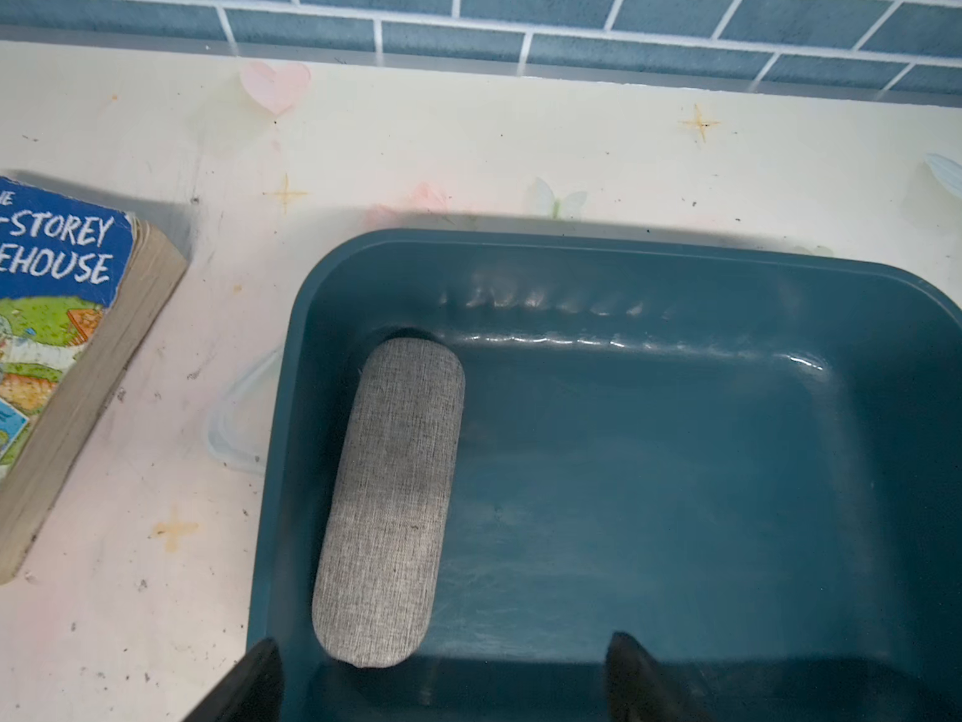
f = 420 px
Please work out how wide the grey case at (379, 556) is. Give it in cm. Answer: About 5.7 centimeters, judging by the image.
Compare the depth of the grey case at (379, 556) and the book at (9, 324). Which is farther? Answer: The book is the more distant one.
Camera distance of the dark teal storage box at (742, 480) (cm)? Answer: About 25.6 centimeters.
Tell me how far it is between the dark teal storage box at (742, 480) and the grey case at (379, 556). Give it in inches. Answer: That's roughly 8.7 inches.
